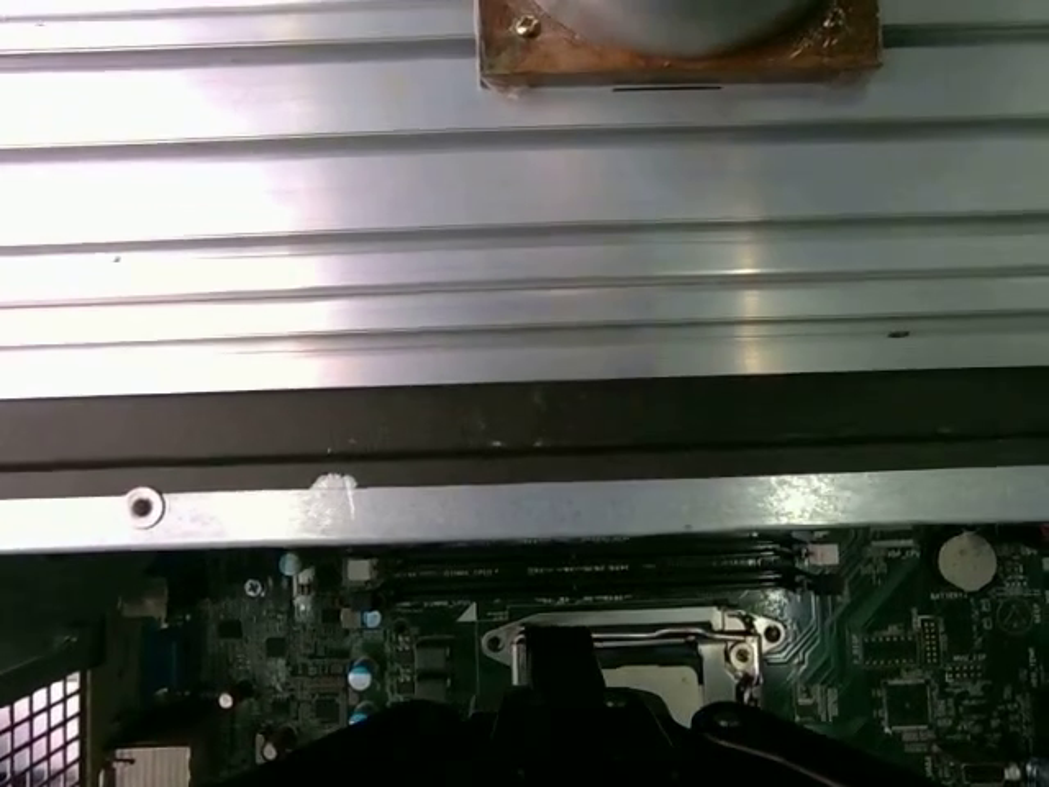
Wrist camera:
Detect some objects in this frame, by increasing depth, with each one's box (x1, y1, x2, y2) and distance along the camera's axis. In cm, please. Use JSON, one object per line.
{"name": "green motherboard", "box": [166, 526, 1049, 785], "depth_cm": 22.0}
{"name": "copper block", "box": [477, 0, 882, 89], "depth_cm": 25.2}

